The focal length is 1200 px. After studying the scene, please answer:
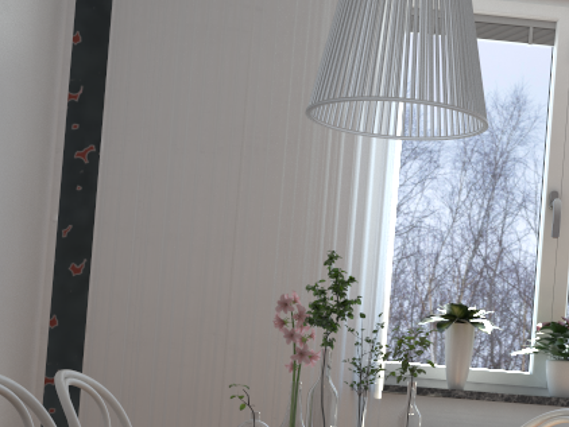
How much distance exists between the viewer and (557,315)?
4.46 metres

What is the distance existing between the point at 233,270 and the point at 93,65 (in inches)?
34.8

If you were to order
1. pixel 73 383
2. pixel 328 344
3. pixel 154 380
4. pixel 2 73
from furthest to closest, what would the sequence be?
1. pixel 154 380
2. pixel 2 73
3. pixel 73 383
4. pixel 328 344

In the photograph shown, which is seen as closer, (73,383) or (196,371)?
(73,383)

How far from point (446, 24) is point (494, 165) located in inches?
109

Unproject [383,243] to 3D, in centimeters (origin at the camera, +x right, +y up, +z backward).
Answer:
(35, -10, -420)

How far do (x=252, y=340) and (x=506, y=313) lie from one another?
101 centimetres

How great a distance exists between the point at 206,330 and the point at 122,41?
3.41 ft

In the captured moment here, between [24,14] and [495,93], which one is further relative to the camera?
[495,93]

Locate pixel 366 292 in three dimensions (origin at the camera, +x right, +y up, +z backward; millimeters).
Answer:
(284, -277, -4157)

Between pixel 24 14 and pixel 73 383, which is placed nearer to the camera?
pixel 73 383

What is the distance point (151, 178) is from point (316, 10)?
82cm

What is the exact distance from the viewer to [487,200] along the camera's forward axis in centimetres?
455

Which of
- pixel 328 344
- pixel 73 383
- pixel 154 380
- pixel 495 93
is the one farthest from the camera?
pixel 495 93

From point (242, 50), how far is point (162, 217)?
642 millimetres

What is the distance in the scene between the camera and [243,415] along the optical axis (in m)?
4.13

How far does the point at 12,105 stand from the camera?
3610mm

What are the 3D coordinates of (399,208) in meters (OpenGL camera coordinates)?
(0.44, 0.02, -4.54)

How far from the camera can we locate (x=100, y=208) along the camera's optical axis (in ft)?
13.8

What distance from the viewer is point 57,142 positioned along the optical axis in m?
4.30

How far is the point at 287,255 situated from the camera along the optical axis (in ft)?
13.8

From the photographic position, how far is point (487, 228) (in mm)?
4536

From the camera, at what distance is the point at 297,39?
426cm
